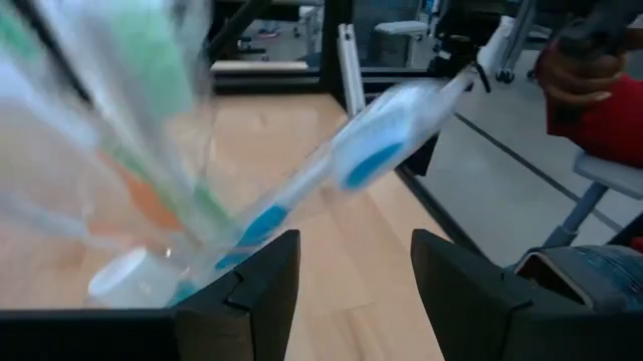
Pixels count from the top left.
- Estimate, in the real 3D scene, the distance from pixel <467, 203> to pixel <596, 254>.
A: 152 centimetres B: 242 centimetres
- A
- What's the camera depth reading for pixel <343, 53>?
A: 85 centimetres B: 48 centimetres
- B
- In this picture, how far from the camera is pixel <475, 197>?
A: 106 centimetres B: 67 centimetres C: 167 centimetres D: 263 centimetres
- C
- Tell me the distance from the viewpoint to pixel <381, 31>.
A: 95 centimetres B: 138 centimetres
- B
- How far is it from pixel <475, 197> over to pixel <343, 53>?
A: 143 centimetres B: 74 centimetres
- A
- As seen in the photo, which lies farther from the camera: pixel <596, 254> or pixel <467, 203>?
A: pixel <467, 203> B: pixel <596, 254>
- A
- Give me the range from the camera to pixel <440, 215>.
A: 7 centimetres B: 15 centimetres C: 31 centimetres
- C
